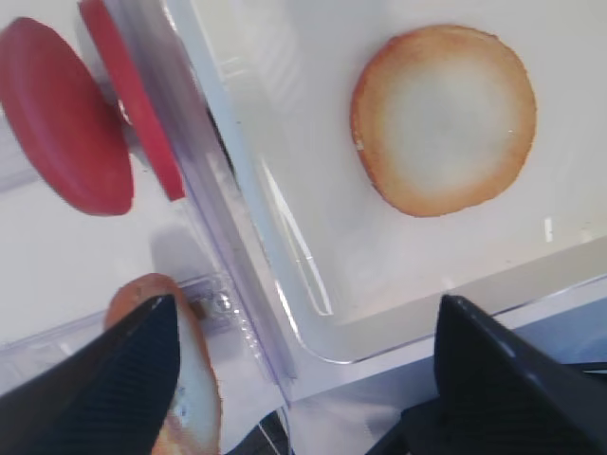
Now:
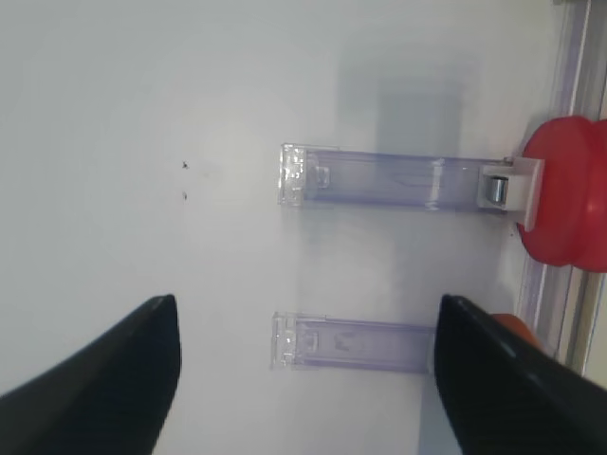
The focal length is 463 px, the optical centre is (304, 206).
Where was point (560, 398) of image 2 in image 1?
on the gripper
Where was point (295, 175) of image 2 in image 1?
out of view
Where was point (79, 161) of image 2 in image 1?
out of view
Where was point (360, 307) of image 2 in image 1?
[34, 316]
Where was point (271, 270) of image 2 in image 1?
out of view
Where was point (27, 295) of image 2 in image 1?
out of view
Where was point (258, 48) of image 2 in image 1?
out of view
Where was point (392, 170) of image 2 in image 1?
out of view
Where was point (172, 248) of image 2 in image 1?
out of view
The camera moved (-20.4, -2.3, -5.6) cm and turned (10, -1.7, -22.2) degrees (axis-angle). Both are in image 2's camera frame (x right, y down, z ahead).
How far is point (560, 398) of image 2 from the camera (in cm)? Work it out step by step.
Same point in image 1: it moves with the camera, so can't triangulate
Depth ≈ 7.1 cm
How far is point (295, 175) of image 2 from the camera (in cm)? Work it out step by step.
Same point in image 1: out of view, so can't triangulate
Depth ≈ 30.3 cm
